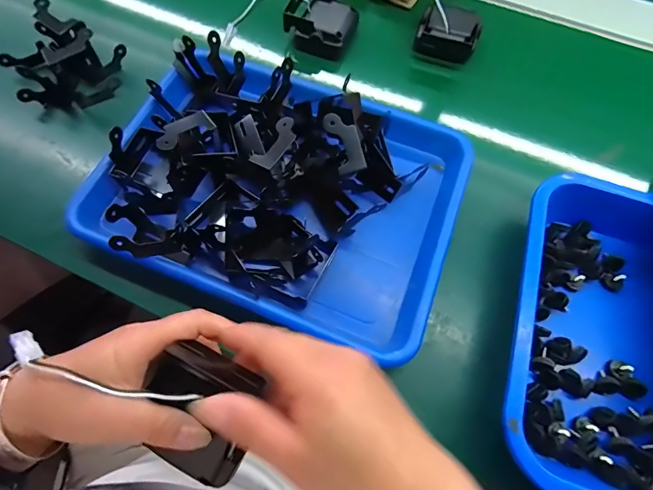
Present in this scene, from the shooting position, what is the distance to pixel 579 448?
30.2cm

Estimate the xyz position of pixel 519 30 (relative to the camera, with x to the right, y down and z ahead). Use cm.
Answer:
(44.6, -50.0, 92.9)

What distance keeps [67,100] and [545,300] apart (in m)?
0.543

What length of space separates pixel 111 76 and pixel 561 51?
95.8 centimetres

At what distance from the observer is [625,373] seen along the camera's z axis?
331 millimetres

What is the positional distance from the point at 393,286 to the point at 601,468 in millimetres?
200

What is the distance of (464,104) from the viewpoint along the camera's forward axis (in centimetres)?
106.0

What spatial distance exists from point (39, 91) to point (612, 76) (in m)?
1.080

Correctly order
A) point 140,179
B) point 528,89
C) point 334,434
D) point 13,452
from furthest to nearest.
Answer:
point 528,89
point 140,179
point 13,452
point 334,434

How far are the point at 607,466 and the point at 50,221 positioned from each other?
509mm

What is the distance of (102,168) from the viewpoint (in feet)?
1.140

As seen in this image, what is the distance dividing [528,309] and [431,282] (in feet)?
0.243

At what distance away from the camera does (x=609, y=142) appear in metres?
0.933

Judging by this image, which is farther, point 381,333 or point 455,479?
point 381,333

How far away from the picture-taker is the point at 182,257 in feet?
1.085

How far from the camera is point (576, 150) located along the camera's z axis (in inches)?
38.64

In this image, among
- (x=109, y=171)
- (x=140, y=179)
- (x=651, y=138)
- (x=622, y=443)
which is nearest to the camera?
(x=622, y=443)

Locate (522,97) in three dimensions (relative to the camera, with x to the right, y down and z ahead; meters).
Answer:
(0.487, -0.371, 1.002)

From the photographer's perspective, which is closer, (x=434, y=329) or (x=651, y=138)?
(x=434, y=329)

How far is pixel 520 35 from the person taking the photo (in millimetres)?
933

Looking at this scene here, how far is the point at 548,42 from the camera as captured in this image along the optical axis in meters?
0.922

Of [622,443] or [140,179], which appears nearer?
[622,443]

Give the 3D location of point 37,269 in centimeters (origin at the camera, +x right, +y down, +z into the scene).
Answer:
(-42.1, 3.6, 52.8)
